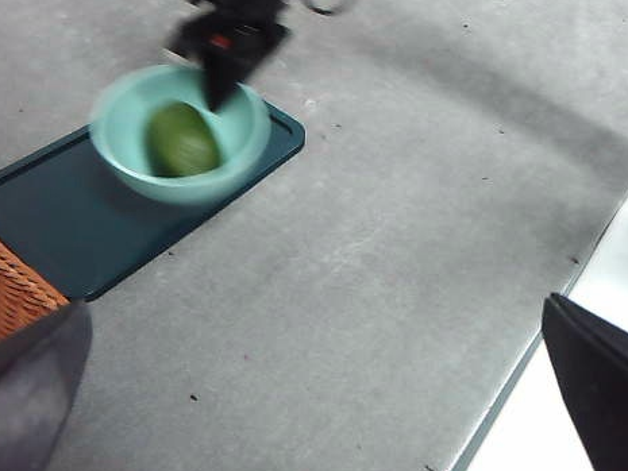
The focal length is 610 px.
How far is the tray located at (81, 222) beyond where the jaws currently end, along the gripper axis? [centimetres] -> 35.5 cm
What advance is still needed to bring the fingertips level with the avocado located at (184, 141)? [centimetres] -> 38.9 cm
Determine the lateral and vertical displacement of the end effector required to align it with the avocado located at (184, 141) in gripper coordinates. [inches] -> 4.6 in left, 3.6 in down
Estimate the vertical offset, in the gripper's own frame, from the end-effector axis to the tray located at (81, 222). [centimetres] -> 15.0 cm down
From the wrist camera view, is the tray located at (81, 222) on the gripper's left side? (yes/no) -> Yes
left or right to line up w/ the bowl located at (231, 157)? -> Left
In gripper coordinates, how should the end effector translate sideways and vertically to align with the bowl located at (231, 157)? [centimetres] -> 7.8 cm left, 10.8 cm down
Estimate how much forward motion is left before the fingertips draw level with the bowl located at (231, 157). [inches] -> 15.7 in
